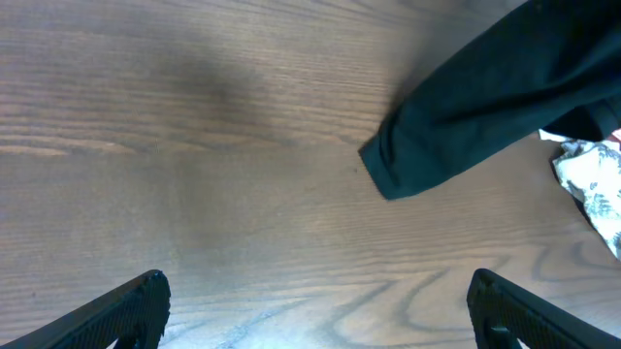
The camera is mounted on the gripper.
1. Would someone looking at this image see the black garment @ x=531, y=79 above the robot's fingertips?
Yes
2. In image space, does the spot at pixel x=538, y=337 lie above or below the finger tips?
Below
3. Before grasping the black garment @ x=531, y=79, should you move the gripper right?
Yes
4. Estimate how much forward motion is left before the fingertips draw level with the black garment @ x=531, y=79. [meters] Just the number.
0.225
